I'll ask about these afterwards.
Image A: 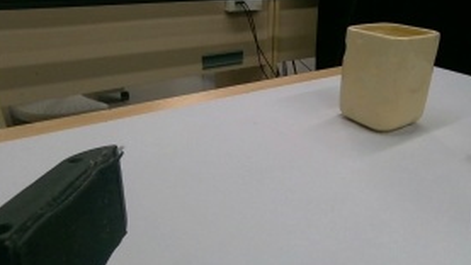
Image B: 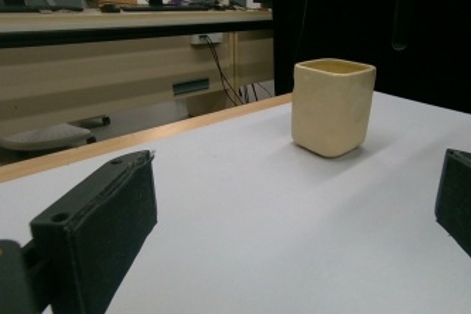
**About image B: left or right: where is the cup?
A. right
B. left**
A

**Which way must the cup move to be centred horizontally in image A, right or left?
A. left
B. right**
A

